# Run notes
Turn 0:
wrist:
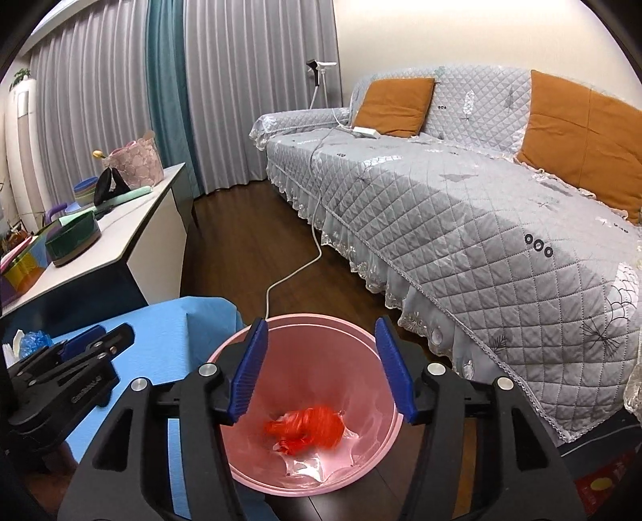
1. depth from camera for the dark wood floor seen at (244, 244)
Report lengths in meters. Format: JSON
{"answer_m": 1.150}
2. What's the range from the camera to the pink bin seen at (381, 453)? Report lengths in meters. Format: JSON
{"answer_m": 0.179}
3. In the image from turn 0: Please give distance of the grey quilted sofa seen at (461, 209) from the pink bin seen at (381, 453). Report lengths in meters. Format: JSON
{"answer_m": 0.358}
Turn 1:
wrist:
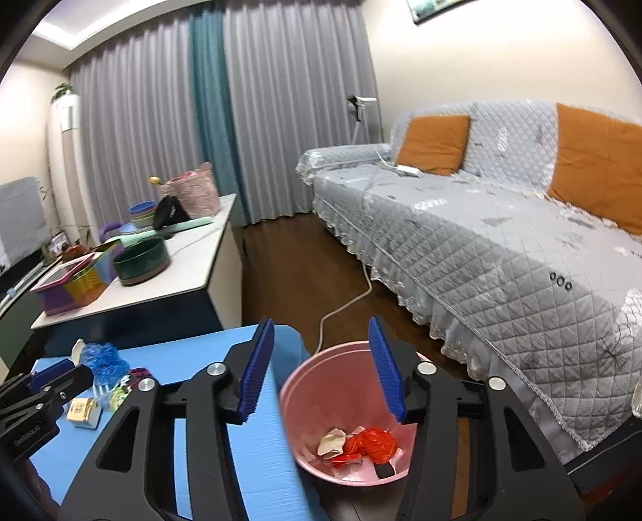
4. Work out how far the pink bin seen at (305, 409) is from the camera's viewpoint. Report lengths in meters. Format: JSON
{"answer_m": 0.378}
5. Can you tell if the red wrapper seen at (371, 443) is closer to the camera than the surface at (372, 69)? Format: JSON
{"answer": true}
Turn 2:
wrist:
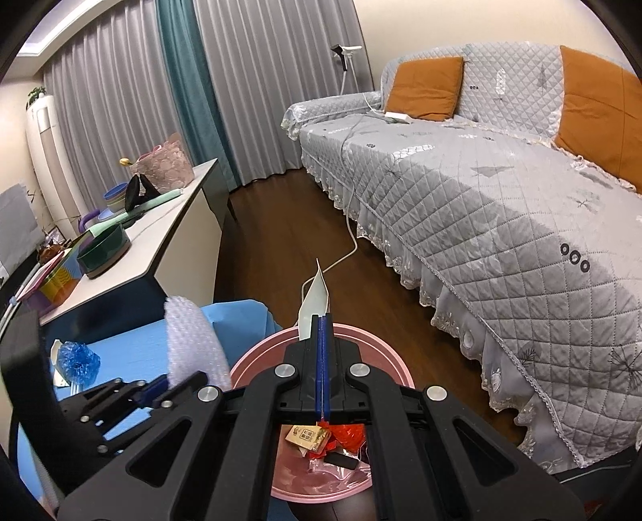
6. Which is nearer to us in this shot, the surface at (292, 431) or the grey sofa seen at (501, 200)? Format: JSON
{"answer": "grey sofa seen at (501, 200)"}
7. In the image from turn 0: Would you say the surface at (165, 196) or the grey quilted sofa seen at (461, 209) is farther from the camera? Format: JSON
{"answer": "surface at (165, 196)"}
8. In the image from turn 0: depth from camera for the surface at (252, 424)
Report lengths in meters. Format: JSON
{"answer_m": 0.347}
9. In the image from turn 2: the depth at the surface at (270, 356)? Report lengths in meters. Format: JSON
{"answer_m": 0.347}
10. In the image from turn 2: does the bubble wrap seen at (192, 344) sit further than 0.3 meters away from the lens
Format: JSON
{"answer": false}
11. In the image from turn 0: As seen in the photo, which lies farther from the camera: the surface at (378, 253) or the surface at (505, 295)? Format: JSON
{"answer": "surface at (378, 253)"}
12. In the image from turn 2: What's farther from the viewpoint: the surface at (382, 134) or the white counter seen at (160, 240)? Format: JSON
{"answer": "surface at (382, 134)"}
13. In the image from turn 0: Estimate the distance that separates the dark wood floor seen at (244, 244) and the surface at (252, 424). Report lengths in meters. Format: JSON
{"answer_m": 0.917}
